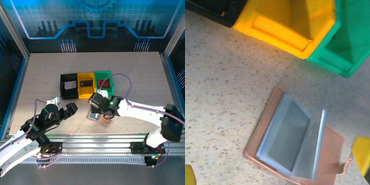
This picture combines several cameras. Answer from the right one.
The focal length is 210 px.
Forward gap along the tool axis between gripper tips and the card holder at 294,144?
roughly 16.6 centimetres
